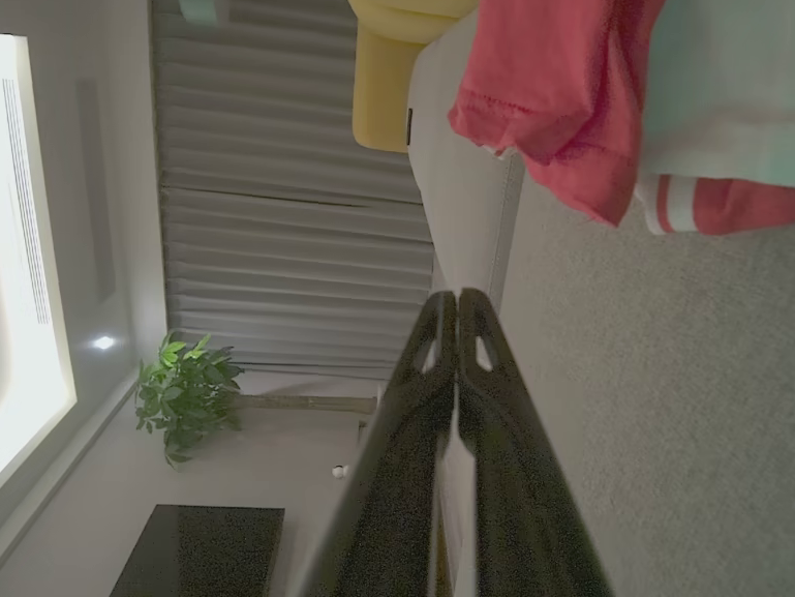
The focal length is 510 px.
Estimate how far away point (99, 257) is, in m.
3.57
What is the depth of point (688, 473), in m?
0.18
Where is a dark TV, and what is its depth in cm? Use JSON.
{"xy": [205, 551], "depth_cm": 259.3}
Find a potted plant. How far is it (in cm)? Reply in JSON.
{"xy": [186, 393], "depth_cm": 333.2}
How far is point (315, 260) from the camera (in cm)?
404.0
